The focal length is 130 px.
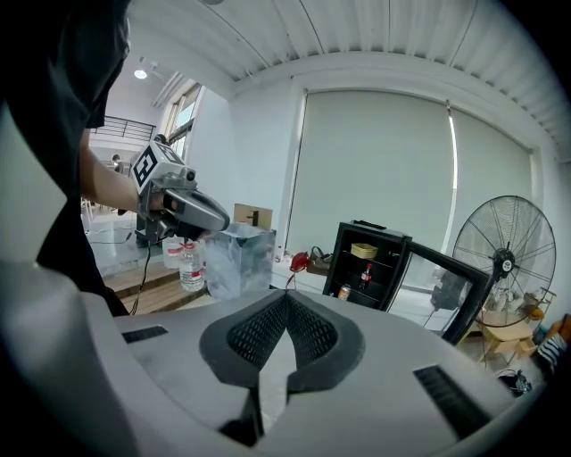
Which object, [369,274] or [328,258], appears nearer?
[369,274]

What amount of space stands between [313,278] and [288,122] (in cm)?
174.7

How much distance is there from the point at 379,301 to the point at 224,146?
2.437m

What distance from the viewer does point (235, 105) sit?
1577 millimetres

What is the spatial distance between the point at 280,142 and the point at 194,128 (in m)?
2.251

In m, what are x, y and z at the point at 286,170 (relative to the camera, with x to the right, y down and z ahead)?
(0.009, -0.600, 1.377)

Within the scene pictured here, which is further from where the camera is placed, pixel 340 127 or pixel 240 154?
pixel 240 154

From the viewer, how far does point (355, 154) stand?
49.16 inches

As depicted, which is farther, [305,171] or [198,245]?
[305,171]

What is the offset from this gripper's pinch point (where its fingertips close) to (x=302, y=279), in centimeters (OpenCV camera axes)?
(19.4, 54.3, 132.6)

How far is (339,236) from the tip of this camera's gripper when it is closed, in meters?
0.749

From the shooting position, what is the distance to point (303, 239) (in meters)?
1.618

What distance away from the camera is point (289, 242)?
170.5 cm

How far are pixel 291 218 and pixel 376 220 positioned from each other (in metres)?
0.961

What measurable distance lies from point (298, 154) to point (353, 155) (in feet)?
2.086

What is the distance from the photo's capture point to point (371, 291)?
726 mm

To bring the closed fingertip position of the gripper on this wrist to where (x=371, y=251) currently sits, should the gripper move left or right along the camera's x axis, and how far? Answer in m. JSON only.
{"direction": "right", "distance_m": 0.511}

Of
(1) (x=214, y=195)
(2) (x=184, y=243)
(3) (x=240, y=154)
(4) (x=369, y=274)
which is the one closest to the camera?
(4) (x=369, y=274)

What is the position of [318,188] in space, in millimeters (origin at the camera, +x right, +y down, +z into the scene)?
(371, -422, 1468)

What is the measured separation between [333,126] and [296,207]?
1056 millimetres

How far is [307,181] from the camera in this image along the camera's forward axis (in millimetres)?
1513

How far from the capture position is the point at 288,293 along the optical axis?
0.103m

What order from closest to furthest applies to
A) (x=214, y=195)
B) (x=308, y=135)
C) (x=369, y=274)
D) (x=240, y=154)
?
1. (x=369, y=274)
2. (x=308, y=135)
3. (x=240, y=154)
4. (x=214, y=195)

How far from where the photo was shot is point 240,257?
101.7cm

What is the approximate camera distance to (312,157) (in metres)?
1.446

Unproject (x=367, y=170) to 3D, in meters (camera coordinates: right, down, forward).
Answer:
(0.846, -0.577, 1.226)

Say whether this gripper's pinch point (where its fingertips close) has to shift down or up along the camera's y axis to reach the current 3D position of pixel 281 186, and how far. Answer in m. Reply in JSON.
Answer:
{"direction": "up", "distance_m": 0.482}
